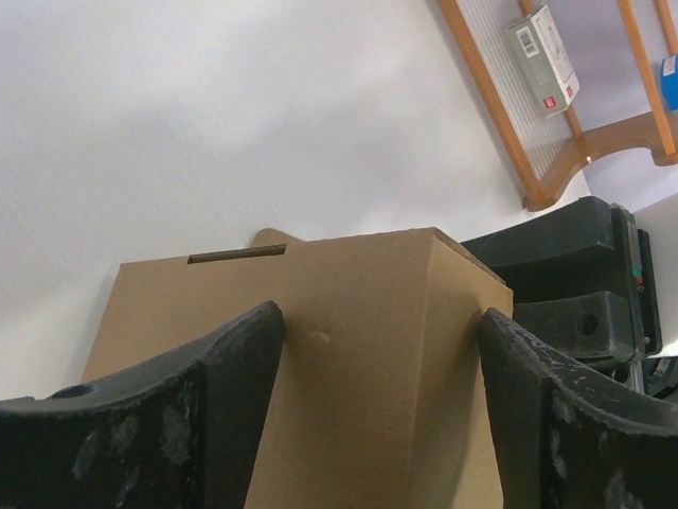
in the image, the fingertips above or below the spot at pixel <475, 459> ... above
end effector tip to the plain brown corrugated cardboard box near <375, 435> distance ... 43mm
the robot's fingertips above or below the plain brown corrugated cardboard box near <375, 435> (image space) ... above
